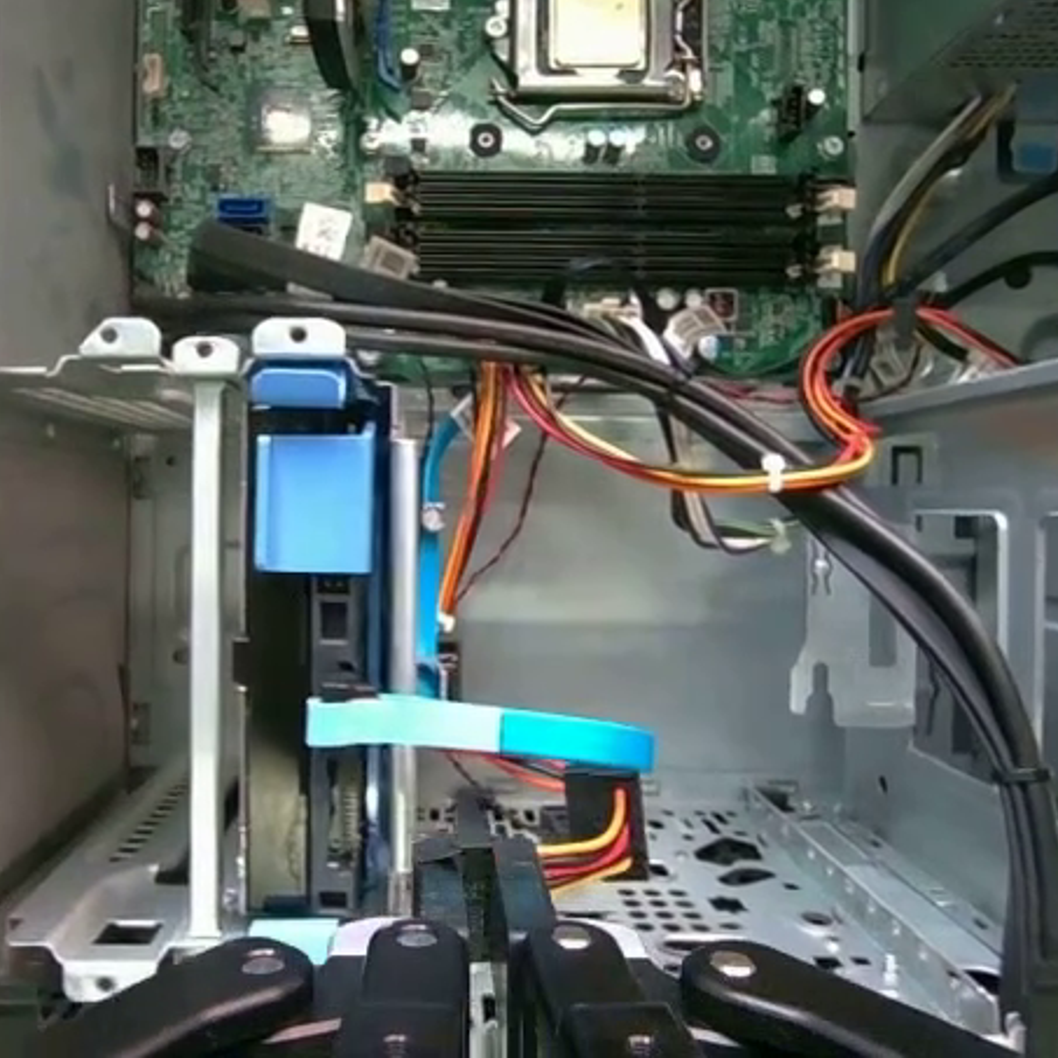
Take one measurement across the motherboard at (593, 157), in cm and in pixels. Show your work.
Actual size ≈ 24.3 cm
Opposite edges: (138, 157), (848, 157)
Size in pixels = 848 − 138 = 710 px
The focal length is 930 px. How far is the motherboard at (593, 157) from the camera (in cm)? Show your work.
Distance = focal length × actual size ÷ size in pixels = 930 × 24.3 ÷ 710 = 31.8 cm
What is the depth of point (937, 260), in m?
0.301
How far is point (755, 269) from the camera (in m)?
0.313
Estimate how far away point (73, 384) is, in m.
0.192
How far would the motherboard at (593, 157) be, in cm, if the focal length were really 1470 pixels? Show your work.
Distance = focal length × actual size ÷ size in pixels = 1470 × 24.3 ÷ 710 = 50.3 cm
